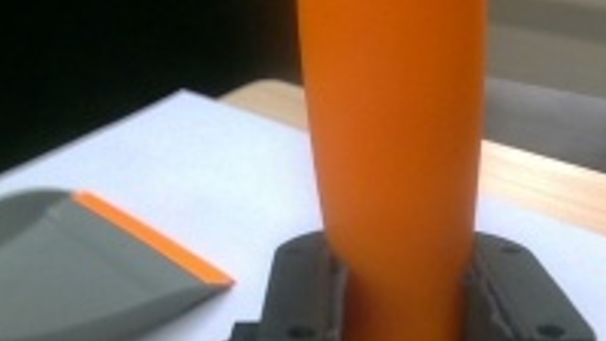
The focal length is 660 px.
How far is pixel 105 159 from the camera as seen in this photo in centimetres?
55.9

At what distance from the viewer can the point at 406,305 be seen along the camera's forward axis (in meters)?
0.093

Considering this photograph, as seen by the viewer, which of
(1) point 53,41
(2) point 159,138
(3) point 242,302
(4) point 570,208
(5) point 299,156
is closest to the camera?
(3) point 242,302

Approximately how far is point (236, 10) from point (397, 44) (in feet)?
3.445

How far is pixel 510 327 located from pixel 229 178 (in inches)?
17.15

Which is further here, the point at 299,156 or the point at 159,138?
the point at 159,138

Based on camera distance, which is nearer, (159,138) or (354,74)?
(354,74)

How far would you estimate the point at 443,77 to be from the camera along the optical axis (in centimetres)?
7.9

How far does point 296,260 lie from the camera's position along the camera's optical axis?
96 millimetres

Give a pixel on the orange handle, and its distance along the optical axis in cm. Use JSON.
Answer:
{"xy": [388, 141], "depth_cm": 8.0}

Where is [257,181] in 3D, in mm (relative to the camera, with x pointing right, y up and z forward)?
(-33, -9, 494)

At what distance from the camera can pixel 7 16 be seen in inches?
32.21

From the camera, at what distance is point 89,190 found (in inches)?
20.24

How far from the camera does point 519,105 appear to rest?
200.8 centimetres

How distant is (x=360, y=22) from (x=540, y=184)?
43.5 centimetres

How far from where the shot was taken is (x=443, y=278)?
0.093m

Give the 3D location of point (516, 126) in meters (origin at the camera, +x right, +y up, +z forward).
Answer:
(0.615, 0.125, 1.902)

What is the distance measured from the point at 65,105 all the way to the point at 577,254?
713 mm
